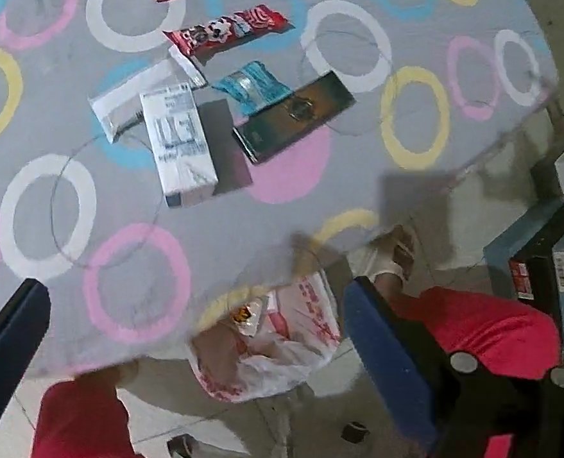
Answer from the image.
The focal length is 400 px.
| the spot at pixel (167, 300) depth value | 0.336 m |
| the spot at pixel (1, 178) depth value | 0.295 m |
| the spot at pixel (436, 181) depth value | 0.405 m |
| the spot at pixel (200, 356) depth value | 0.589 m |
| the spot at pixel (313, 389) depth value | 0.842 m |
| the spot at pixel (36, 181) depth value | 0.304 m |
